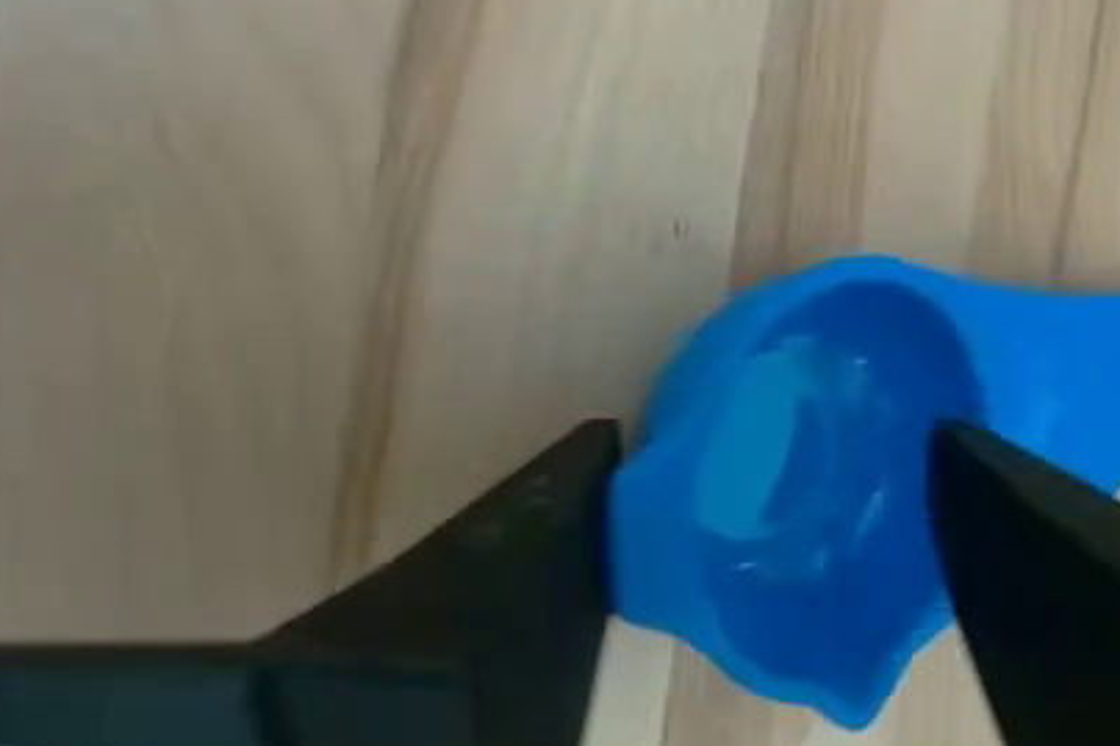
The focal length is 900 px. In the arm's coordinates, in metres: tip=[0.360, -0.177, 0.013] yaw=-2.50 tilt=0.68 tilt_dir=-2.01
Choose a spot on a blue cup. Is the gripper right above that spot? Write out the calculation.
Blue cup: at (816, 489)
Going straight down, the gripper lands at: (759, 467)
Gap right in the image ≈ 0.008 m
Gap up in the image ≈ -0.004 m
Image right, in the arm's axes = (cos(yaw), sin(yaw)) = (cos(-2.50), sin(-2.50)) = (-0.801, -0.598)
Image up, in the arm's axes = (-sin(yaw), cos(yaw)) = (0.598, -0.801)
Move = gap right * image right + gap up * image up = 0.008 * (-0.801, -0.598) + (-0.004) * (0.598, -0.801) = (-0.009, -0.002) m
New position = tip + move = (0.360, -0.177) + (-0.009, -0.002) = (0.351, -0.179) m
Length of the move = sqrt((-0.009)^2 + (-0.002)^2) = 0.009 m
Lined up (within 0.02 m)? 0.009 < 0.02, so yes
